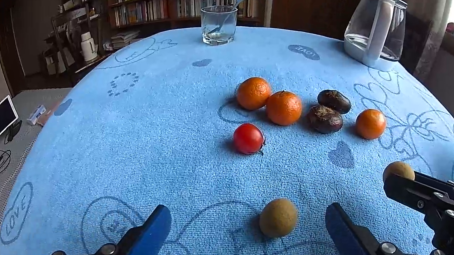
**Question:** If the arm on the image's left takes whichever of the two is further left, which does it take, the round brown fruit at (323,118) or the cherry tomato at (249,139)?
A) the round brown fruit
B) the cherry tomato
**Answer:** B

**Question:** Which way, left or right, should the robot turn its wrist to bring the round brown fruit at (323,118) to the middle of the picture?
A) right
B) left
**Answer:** A

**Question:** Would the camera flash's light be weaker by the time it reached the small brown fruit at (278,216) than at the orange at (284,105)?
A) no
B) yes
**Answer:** A

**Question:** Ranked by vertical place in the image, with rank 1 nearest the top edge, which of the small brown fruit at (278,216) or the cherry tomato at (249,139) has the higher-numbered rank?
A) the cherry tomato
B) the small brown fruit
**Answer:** B

